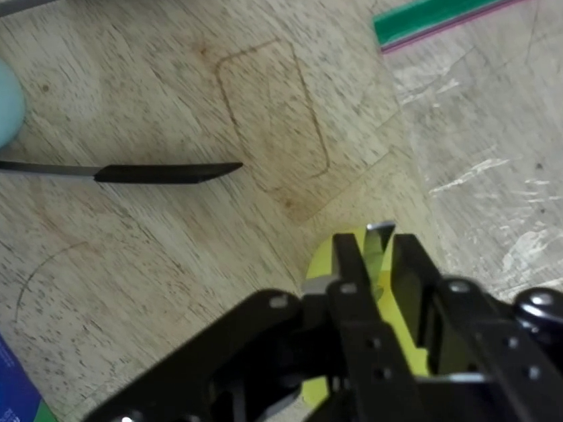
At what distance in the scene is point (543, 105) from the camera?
246 mm

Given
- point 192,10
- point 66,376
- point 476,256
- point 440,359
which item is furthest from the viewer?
point 66,376

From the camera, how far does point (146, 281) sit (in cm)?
27.7

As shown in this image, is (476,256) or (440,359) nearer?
(440,359)

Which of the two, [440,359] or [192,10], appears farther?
[192,10]

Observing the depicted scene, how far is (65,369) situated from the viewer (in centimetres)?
29.3

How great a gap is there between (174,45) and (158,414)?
0.197m

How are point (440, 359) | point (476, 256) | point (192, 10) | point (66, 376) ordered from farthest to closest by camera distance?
point (66, 376), point (476, 256), point (192, 10), point (440, 359)

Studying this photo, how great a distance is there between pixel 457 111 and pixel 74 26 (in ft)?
0.634

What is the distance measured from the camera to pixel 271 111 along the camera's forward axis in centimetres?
24.9

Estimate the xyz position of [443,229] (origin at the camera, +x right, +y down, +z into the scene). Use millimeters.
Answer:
(87, 10, 265)

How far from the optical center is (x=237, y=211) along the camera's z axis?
0.264 meters

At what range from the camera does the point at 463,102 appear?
24.6 cm

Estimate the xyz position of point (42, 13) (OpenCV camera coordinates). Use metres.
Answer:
(-0.115, -0.095, 0.238)

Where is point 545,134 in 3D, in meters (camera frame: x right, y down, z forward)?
(0.134, -0.039, 0.250)

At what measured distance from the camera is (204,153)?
0.256 meters

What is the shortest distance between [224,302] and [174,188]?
0.233 ft

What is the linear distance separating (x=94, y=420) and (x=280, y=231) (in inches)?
7.39

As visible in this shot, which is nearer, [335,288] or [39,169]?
[335,288]

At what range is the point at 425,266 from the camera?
142 millimetres

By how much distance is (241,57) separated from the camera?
24.2cm

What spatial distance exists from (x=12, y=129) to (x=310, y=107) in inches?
5.81

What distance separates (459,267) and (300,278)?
0.287 feet
